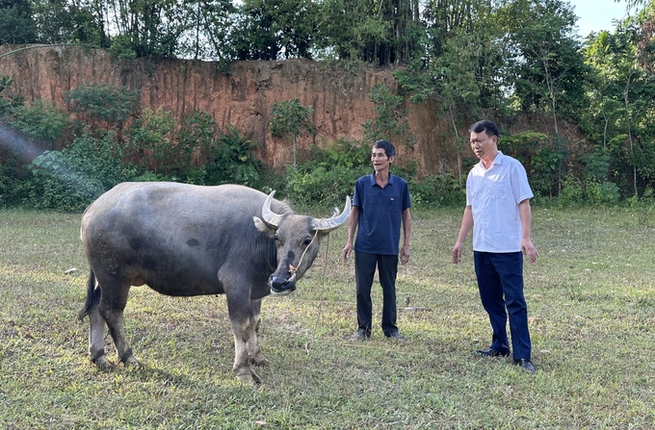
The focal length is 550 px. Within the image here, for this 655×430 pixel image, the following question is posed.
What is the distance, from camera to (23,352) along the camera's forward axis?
4.51m

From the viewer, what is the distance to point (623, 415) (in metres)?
3.68

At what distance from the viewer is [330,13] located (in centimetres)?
1658

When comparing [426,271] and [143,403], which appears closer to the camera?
[143,403]

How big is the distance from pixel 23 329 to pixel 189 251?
1.92 metres

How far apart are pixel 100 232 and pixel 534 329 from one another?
13.8 feet

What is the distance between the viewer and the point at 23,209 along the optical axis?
14.3 metres

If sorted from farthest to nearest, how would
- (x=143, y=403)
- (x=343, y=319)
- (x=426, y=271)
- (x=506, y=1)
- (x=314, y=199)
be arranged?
1. (x=506, y=1)
2. (x=314, y=199)
3. (x=426, y=271)
4. (x=343, y=319)
5. (x=143, y=403)

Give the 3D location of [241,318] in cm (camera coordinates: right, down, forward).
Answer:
(-67, 81, 432)

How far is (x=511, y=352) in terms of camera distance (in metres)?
4.84

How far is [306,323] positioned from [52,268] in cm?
409

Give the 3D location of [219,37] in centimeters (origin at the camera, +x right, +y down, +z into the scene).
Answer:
(-338, -556, 1733)

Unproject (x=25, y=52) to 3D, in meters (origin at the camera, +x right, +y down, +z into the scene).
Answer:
(-9.05, -4.88, 16.62)

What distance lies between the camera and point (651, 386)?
4.19m

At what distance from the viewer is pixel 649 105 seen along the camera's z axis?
17484 mm

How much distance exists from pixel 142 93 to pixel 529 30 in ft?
39.4

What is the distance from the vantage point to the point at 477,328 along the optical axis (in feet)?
18.5

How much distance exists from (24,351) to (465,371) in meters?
3.60

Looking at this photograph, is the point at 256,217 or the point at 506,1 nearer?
the point at 256,217

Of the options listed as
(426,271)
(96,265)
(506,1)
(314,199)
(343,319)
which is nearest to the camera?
(96,265)

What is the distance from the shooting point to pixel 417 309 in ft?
20.7

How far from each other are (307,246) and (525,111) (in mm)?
16005

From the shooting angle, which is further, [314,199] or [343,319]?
[314,199]
